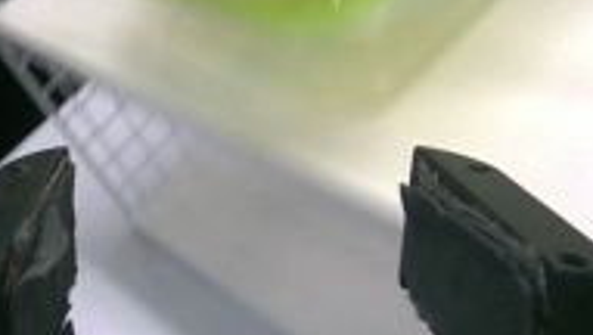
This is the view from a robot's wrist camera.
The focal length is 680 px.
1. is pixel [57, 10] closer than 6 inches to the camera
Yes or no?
No.
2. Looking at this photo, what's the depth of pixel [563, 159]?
201 millimetres.
